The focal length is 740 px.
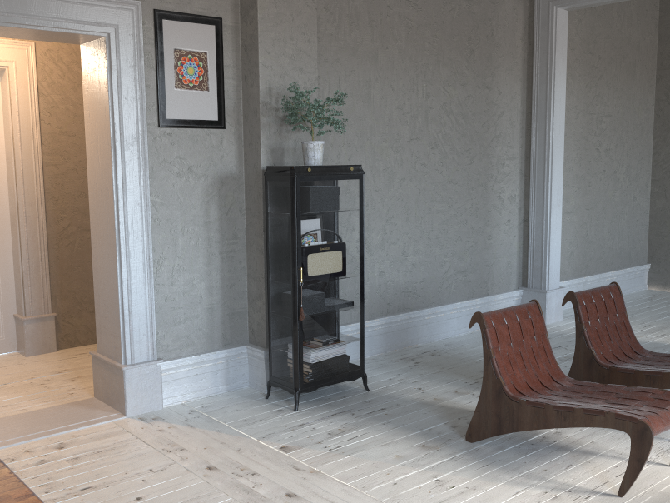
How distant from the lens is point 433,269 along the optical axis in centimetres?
604

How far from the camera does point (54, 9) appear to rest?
12.8ft

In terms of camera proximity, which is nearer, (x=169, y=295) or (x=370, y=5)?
(x=169, y=295)

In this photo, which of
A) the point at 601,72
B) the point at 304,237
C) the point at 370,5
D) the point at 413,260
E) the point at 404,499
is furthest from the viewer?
the point at 601,72

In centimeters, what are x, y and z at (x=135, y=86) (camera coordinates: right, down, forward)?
(-114, -94, 423)

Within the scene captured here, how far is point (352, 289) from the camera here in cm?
465

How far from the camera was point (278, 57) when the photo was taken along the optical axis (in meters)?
4.64

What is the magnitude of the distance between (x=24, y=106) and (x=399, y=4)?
9.61 ft

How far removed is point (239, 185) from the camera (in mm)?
4765

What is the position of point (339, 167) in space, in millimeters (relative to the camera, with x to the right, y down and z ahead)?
(30, -511, 4510)

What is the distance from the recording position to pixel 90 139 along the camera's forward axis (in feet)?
14.5

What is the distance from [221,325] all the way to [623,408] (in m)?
2.50

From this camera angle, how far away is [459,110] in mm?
6073

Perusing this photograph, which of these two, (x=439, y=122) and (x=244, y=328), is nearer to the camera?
(x=244, y=328)

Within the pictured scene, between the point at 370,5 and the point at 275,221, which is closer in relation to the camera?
the point at 275,221

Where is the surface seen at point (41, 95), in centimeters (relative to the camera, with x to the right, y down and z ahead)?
(-225, -120, 566)

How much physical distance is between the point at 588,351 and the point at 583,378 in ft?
0.56

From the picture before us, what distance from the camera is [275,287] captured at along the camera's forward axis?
4515 mm

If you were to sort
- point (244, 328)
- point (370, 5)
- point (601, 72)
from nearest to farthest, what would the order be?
1. point (244, 328)
2. point (370, 5)
3. point (601, 72)

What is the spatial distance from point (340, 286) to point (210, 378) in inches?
41.1

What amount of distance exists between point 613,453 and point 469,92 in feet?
11.0

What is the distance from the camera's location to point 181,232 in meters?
4.52

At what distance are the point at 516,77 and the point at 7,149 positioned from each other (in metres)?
4.26
